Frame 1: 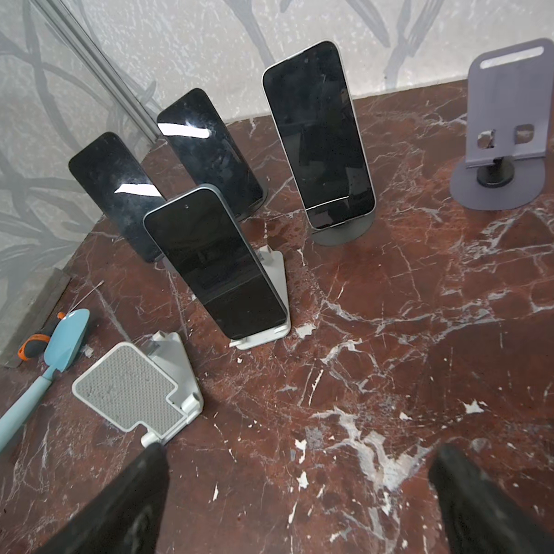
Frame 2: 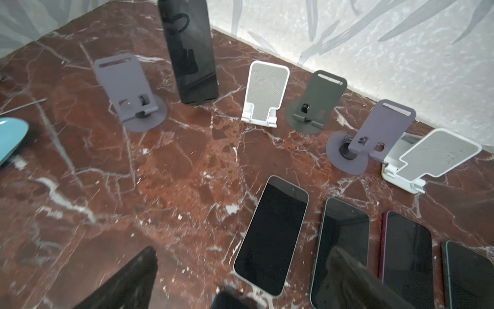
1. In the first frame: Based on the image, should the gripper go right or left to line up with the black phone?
left
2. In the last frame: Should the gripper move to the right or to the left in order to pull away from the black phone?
left
